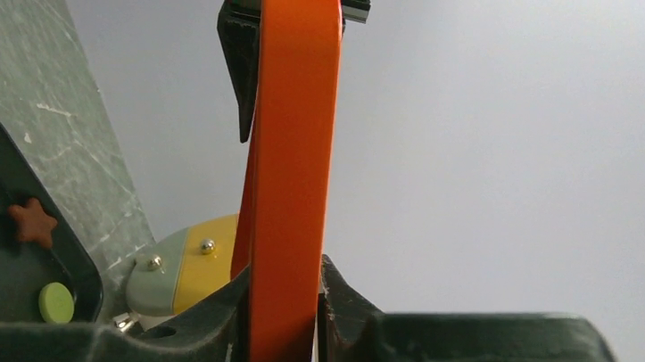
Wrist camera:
Determine the axial distance between the fingertips and the brown star at (31,220). Answer in centimetres. Answer in JSON.
=> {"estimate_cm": 15.0}
The brown star at (31,220) left of the gripper? Answer in JSON.
=> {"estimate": true}
